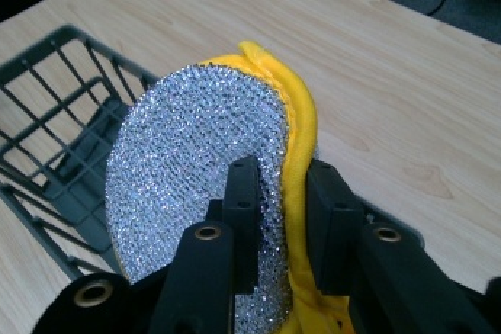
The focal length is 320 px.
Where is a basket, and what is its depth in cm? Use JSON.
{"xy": [68, 111], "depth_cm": 22.3}
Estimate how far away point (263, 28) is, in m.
0.337
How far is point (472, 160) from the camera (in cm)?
23.7
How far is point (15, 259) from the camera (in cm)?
23.2
